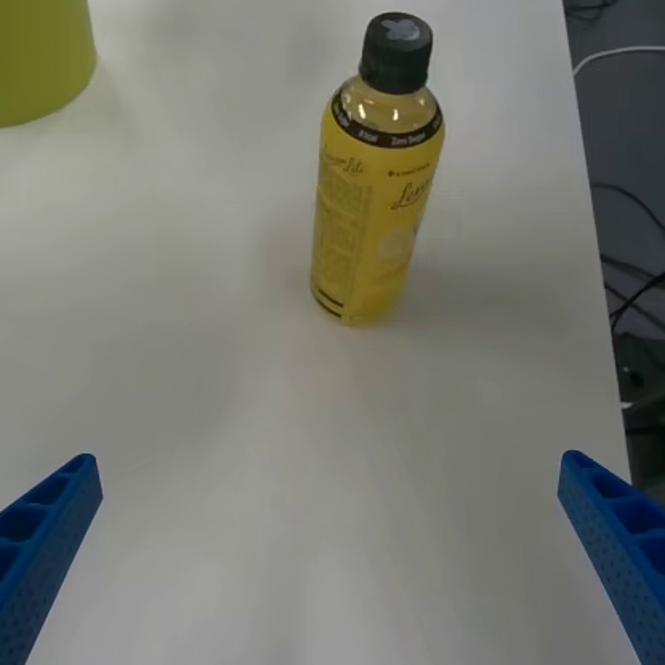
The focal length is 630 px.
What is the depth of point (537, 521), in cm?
35.9
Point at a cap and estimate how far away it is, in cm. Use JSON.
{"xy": [393, 52], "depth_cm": 26.8}
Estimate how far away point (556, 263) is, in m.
0.466
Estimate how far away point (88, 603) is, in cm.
32.3
